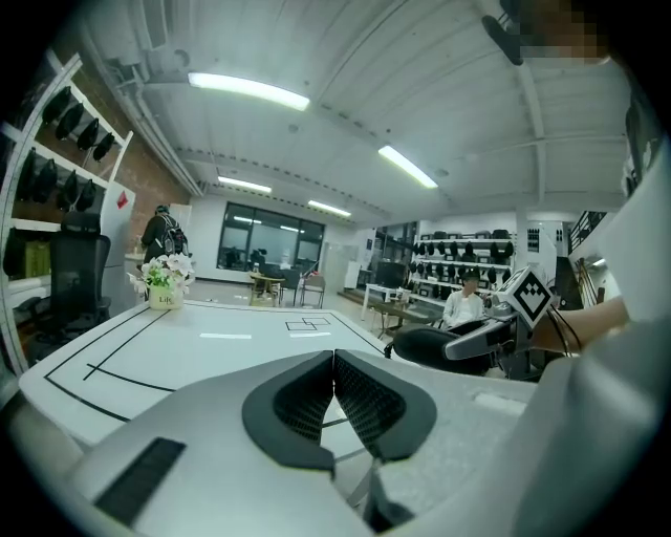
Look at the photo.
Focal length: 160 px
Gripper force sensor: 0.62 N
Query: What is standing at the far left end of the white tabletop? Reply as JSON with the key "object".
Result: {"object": "white flowers in a pot"}
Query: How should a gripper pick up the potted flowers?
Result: Gently by the pot, keeping it upright
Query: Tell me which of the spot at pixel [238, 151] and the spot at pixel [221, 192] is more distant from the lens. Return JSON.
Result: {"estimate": "spot at pixel [221, 192]"}
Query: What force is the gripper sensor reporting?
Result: The gripper force sensor reports 0.62 N.
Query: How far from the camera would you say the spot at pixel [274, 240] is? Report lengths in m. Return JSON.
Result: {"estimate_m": 5.14}
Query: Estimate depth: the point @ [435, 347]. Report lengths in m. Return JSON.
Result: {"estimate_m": 0.20}
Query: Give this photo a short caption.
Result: Gripper over a white table in a workshop
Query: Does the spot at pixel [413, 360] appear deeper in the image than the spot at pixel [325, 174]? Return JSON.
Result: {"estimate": false}
